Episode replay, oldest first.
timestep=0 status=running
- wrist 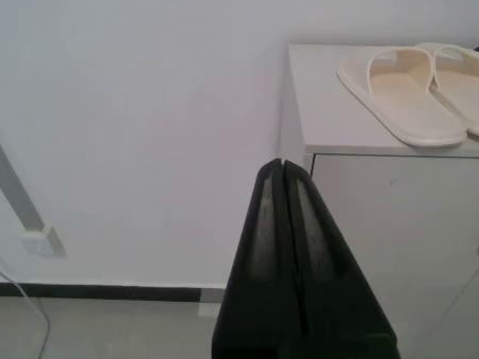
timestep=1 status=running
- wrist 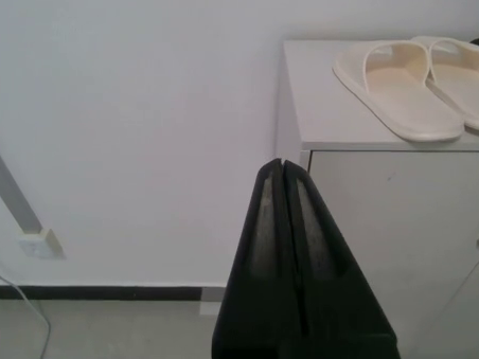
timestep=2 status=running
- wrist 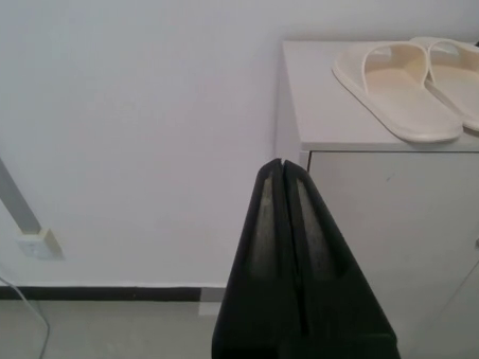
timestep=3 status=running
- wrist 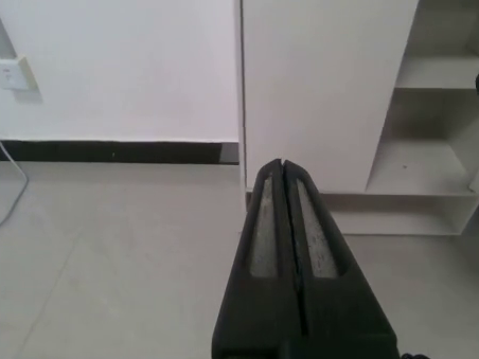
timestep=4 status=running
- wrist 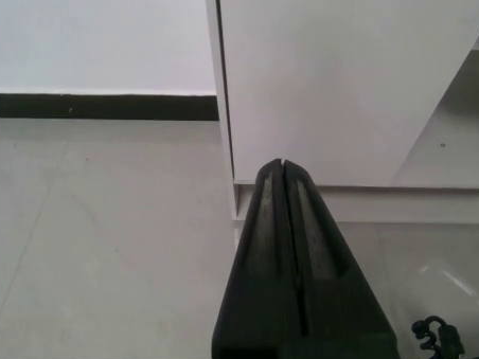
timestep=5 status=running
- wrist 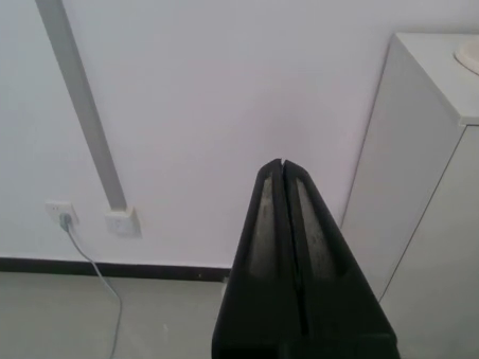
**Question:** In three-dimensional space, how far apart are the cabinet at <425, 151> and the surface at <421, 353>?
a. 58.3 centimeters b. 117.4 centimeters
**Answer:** a. 58.3 centimeters

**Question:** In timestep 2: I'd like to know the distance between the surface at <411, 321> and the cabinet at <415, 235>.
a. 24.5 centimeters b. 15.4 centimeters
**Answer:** a. 24.5 centimeters

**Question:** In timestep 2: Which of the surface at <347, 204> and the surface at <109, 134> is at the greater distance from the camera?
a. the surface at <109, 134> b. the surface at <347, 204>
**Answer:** a. the surface at <109, 134>

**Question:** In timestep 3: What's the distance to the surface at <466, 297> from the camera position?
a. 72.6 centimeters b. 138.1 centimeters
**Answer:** a. 72.6 centimeters

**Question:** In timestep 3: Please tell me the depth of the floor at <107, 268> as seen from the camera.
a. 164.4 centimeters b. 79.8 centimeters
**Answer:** b. 79.8 centimeters

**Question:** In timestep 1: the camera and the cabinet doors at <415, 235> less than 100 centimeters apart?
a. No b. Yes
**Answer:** b. Yes

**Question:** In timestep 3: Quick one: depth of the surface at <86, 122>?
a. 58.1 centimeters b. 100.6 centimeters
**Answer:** b. 100.6 centimeters

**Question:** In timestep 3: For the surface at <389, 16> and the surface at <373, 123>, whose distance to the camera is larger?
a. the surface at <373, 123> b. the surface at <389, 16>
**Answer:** a. the surface at <373, 123>

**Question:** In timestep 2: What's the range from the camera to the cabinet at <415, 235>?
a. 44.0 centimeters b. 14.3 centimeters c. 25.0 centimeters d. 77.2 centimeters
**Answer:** a. 44.0 centimeters

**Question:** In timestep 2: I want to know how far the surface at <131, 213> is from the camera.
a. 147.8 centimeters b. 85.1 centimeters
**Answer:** b. 85.1 centimeters

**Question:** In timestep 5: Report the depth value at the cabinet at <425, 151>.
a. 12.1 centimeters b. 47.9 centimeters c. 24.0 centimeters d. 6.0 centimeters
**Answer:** b. 47.9 centimeters

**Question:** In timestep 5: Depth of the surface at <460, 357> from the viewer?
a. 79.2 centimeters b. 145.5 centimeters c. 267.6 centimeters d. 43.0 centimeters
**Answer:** a. 79.2 centimeters

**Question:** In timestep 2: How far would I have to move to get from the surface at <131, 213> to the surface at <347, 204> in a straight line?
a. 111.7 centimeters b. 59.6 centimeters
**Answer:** b. 59.6 centimeters

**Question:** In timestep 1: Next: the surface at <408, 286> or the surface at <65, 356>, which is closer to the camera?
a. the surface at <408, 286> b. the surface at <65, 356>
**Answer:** a. the surface at <408, 286>

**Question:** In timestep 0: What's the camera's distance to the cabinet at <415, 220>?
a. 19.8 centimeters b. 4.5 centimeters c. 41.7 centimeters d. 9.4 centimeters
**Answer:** c. 41.7 centimeters

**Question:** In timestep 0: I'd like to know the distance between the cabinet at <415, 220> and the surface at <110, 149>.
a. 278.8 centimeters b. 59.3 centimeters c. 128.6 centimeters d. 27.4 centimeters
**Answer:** b. 59.3 centimeters

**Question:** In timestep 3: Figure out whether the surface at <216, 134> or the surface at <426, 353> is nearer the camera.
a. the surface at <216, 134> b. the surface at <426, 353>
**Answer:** b. the surface at <426, 353>

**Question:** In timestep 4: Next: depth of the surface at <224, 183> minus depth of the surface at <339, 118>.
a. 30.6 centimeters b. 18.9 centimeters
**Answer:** a. 30.6 centimeters

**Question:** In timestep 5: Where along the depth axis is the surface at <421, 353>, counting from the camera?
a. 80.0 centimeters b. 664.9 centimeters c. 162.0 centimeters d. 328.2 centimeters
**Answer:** a. 80.0 centimeters

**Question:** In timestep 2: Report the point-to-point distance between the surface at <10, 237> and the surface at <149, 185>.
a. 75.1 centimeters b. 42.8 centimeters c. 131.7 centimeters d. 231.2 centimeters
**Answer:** b. 42.8 centimeters

